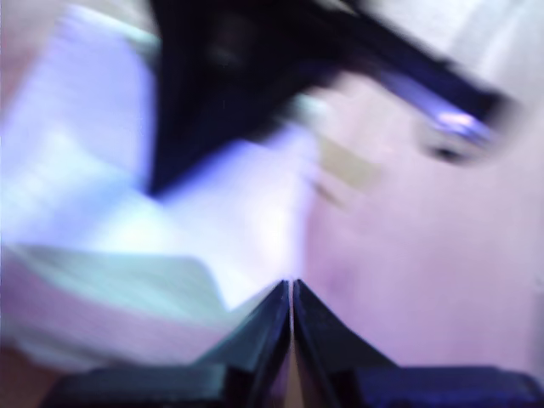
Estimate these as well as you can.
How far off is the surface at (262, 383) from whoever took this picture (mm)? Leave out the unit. 80
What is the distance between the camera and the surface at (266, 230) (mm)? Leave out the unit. 173
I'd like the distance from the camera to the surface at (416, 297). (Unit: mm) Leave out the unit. 171
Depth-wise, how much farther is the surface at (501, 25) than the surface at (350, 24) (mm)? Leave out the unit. 169
